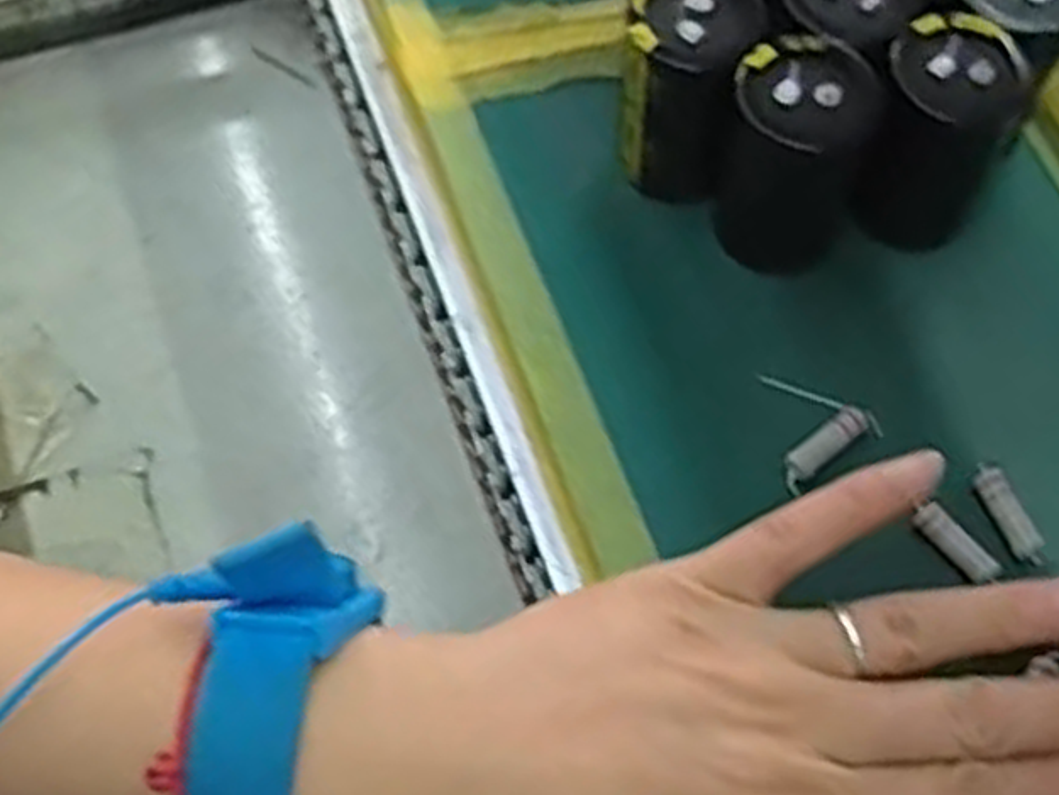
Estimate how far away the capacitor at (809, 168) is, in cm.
33.1
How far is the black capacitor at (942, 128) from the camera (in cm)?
33.5
